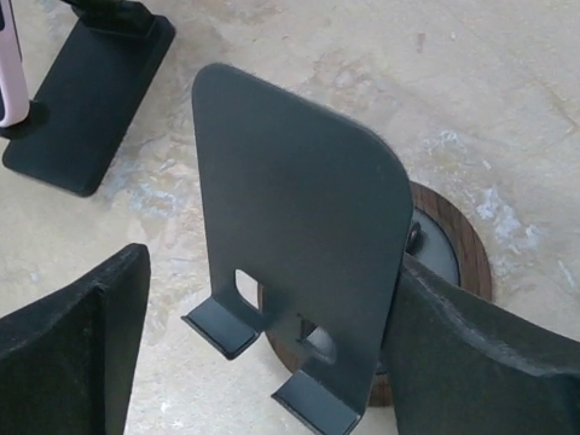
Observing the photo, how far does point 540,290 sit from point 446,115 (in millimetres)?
84

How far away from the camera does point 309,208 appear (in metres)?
0.127

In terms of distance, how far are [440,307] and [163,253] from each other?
0.178 m

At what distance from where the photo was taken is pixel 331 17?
0.271 m

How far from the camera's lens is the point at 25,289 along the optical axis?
271mm

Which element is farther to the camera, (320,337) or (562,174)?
(562,174)

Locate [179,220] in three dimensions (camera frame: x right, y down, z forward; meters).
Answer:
(-0.055, 0.001, 0.257)

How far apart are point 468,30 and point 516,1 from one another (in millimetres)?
25

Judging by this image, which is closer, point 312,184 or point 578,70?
point 312,184

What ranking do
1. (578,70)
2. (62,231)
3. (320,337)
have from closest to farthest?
1. (320,337)
2. (578,70)
3. (62,231)

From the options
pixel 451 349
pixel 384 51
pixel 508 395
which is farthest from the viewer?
pixel 384 51

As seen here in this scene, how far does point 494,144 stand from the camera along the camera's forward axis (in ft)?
0.739

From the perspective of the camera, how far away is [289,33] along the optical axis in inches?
10.86

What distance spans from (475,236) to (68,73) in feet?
0.801

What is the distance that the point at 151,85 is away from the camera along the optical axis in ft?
0.958

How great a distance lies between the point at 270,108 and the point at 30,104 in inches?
6.23

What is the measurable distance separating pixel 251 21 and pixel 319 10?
0.038 metres

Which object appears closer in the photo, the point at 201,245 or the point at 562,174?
the point at 562,174

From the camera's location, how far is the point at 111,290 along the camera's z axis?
11.4cm

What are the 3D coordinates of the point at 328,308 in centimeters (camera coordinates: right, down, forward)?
(1.0, 2.4, 14.2)

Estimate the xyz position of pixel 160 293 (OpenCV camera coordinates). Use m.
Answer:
(-0.062, 0.036, 0.247)

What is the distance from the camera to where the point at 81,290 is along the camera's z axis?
0.339ft

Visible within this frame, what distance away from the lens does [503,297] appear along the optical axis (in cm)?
20.5
